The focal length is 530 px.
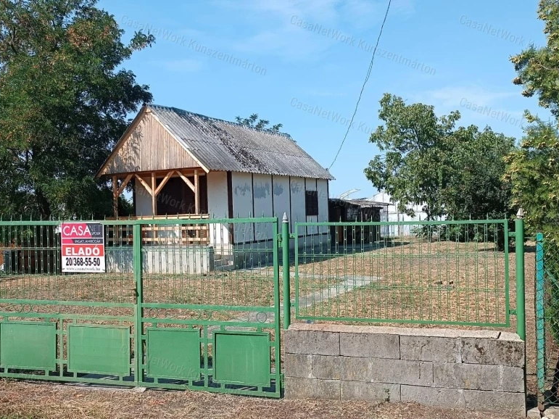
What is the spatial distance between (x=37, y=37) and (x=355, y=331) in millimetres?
19956

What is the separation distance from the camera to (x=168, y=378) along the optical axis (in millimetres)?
6440

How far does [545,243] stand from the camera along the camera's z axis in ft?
17.9

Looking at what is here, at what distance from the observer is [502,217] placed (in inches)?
928

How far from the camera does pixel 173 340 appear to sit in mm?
6210

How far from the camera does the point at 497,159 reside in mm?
24241

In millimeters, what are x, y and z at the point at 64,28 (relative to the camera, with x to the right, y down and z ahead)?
(-8625, -7245, 21166)

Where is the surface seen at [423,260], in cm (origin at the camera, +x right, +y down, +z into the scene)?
(162, 58, 595)

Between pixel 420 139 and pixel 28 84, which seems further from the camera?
pixel 420 139

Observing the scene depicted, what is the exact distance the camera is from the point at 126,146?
64.4ft

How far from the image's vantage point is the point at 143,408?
570 centimetres

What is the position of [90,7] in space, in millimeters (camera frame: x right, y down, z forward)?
(-8284, -8839, 23135)

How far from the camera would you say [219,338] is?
603 cm

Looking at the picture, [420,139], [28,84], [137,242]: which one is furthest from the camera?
[420,139]

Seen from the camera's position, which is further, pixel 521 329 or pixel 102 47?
pixel 102 47

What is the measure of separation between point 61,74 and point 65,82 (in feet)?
0.96

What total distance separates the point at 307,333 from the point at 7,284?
454 centimetres

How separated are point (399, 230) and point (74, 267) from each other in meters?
4.08

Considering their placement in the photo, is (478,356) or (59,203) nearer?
(478,356)

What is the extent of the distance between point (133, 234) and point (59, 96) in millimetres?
13730

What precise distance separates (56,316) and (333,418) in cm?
379

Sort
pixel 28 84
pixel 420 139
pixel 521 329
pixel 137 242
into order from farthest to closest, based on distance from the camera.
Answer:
pixel 420 139, pixel 28 84, pixel 137 242, pixel 521 329

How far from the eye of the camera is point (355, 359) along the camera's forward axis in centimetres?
558
